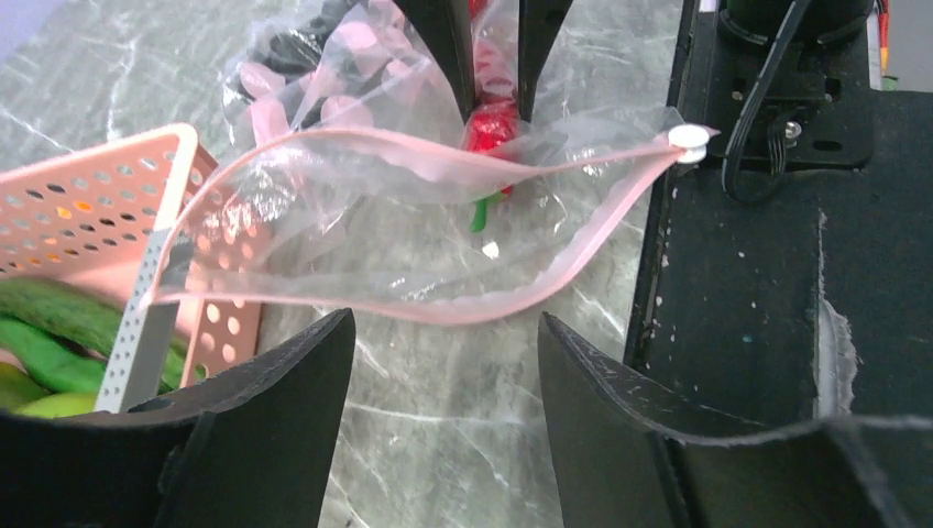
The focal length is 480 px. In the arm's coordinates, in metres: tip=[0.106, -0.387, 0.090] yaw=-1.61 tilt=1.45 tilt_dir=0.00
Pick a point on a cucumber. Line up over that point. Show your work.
Cucumber: at (46, 303)
Spot straight below the gripper: (493, 393)
Offset right in the picture ~ -0.252 m
Offset up in the picture ~ 0.057 m
Picture right, in the arm's axes = (cos(yaw), sin(yaw)) = (cos(-1.61), sin(-1.61)) = (-0.039, -0.999)
Picture up, in the arm's axes = (-sin(yaw), cos(yaw)) = (0.999, -0.039)
Move = offset right * picture right + offset up * picture up = -0.252 * (-0.039, -0.999) + 0.057 * (0.999, -0.039) = (0.067, 0.250) m
New position = tip + move = (0.106, -0.387) + (0.067, 0.250) = (0.173, -0.137) m
Distance to move = sqrt(0.067**2 + 0.250**2) = 0.259 m
Lined up to begin with (within 0.02 m)? 0.259 >= 0.02, so no
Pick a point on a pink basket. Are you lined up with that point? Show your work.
Pink basket: at (88, 200)
Spot straight below the gripper: (493, 393)
Offset right in the picture ~ -0.218 m
Offset up in the picture ~ 0.105 m
Picture right, in the arm's axes = (cos(yaw), sin(yaw)) = (cos(-1.61), sin(-1.61)) = (-0.039, -0.999)
Picture up, in the arm's axes = (-sin(yaw), cos(yaw)) = (0.999, -0.039)
Move = offset right * picture right + offset up * picture up = -0.218 * (-0.039, -0.999) + 0.105 * (0.999, -0.039) = (0.113, 0.214) m
New position = tip + move = (0.106, -0.387) + (0.113, 0.214) = (0.219, -0.173) m
Distance to move = sqrt(0.113**2 + 0.214**2) = 0.242 m
Lined up (within 0.02 m)? 0.242 >= 0.02, so no
